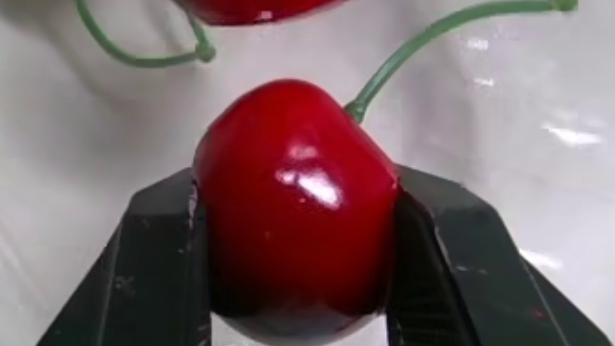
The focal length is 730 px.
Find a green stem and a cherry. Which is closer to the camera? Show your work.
Green stem: at (207, 50), depth ~ 15.5 cm
Cherry: at (295, 184), depth ~ 8.2 cm
Compare the depths: 8.2 < 15.5
Answer: cherry
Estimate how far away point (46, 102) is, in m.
0.148
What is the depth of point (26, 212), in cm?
15.1
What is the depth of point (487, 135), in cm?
17.2
